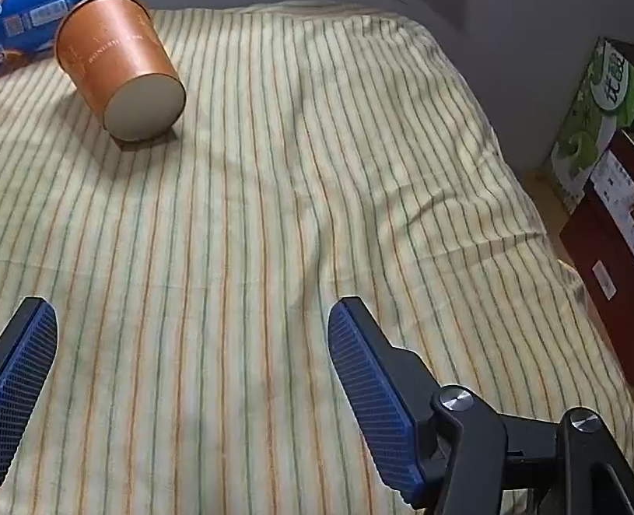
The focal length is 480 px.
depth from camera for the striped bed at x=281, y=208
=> roughly 0.245 meters
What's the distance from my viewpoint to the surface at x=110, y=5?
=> roughly 0.244 meters
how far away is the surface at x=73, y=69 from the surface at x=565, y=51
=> roughly 0.593 meters
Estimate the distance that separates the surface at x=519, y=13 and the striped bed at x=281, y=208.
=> roughly 0.439 meters
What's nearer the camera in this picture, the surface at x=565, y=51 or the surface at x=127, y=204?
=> the surface at x=127, y=204
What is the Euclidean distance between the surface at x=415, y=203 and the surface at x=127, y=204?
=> roughly 0.155 meters
